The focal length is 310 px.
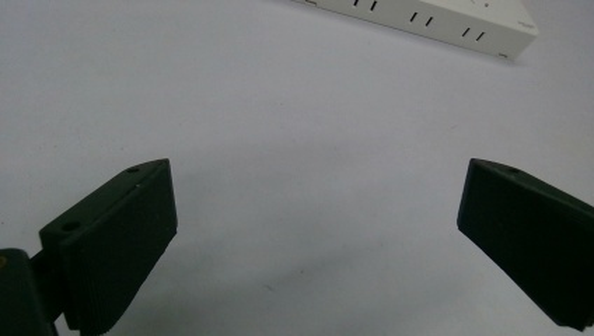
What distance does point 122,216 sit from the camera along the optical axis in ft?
0.221

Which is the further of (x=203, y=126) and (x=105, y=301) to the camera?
(x=203, y=126)

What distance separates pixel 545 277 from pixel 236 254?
96 millimetres

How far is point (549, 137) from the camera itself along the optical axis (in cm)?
20.7

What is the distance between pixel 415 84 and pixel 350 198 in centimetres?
10.2

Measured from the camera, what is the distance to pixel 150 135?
0.135 meters

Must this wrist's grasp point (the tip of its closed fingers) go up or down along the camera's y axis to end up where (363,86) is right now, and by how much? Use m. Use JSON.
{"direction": "up", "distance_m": 0.052}

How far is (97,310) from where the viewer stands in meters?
0.061

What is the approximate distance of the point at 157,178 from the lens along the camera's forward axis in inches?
3.14

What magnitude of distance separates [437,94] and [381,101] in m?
0.046

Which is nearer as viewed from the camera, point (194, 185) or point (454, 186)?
point (194, 185)

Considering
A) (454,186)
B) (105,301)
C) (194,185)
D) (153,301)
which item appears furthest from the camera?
(454,186)

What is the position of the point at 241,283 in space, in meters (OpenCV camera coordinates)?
(-0.021, 0.043, 0.114)

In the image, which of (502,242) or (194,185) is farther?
(194,185)

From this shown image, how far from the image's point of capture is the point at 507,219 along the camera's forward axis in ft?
0.260

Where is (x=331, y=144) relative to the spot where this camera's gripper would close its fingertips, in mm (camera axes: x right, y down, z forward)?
(8, -14, 45)

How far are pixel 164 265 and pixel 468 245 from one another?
137mm

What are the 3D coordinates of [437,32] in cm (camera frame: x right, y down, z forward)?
(10.5, -10.2, 22.7)

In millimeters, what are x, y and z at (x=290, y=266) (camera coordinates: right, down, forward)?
(-3, 39, 122)

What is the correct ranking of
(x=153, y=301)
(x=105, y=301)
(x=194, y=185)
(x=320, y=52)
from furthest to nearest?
(x=320, y=52) > (x=194, y=185) > (x=153, y=301) > (x=105, y=301)

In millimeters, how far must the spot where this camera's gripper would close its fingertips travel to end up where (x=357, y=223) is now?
40

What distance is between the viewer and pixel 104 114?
0.134 meters

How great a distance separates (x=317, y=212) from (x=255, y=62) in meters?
0.094

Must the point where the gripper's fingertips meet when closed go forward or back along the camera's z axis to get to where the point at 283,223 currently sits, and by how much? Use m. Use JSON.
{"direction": "forward", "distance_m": 0.018}

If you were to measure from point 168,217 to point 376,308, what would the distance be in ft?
0.288

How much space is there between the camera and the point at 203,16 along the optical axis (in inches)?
7.14

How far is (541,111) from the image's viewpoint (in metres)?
0.220
